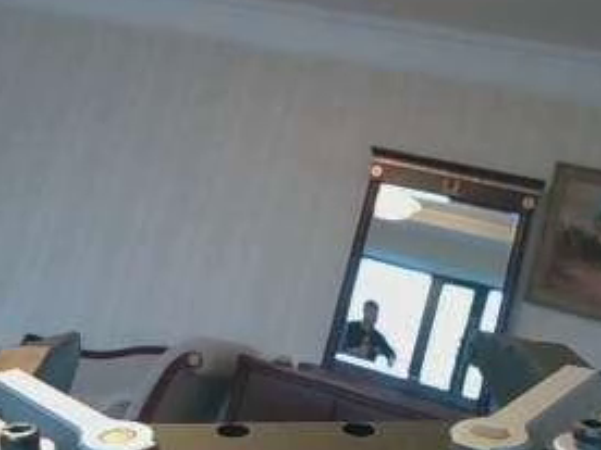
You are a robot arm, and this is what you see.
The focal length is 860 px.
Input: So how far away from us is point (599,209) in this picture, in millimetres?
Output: 3610 mm
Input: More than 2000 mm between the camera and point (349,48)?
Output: Yes
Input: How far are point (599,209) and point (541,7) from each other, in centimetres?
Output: 86.6 cm
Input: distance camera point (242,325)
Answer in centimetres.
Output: 385.1 cm
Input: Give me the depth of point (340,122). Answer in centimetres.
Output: 391.6 cm
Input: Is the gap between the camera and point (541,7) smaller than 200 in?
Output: Yes
